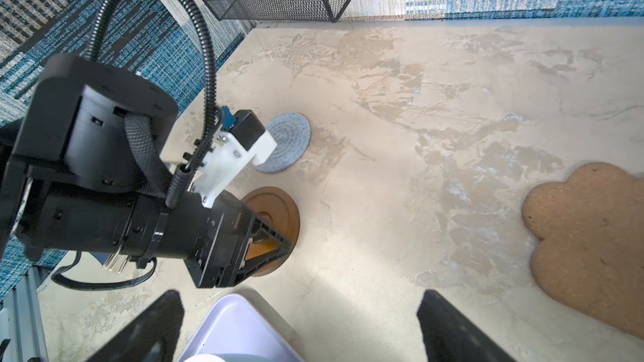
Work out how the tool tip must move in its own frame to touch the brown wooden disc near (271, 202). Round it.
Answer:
The TCP reaches the brown wooden disc near (271, 202) after a tool-frame translation of 0.04 m to the left, 0.10 m down and 0.22 m forward.
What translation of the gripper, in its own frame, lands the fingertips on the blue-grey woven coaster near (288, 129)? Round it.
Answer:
You'd move 0.01 m to the left, 0.04 m down and 0.32 m forward.
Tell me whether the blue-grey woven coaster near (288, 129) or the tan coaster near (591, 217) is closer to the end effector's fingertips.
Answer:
closer: the tan coaster
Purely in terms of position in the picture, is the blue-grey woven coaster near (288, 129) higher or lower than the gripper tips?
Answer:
The blue-grey woven coaster near (288, 129) is higher in the picture.
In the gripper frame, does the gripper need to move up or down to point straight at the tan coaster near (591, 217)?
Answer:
In the end effector's frame, pointing straight at the tan coaster near (591, 217) requires the gripper to move down.
